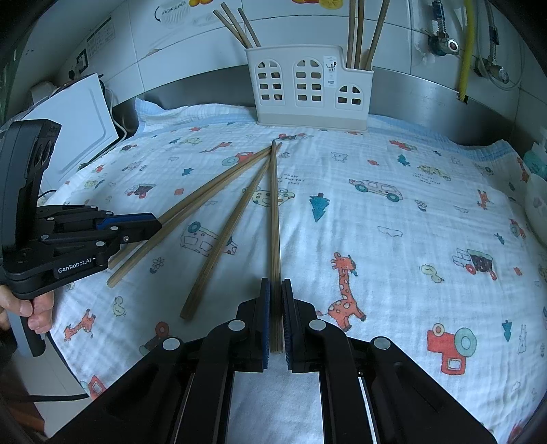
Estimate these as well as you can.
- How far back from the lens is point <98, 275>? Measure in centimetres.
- 14.5 centimetres
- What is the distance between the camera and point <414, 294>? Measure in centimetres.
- 11.2 centimetres
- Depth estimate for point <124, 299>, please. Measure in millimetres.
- 128 millimetres
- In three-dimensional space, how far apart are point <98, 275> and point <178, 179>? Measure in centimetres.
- 14.6 centimetres
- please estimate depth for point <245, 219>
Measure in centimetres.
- 17.3 centimetres
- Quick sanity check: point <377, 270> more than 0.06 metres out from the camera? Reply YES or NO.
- YES
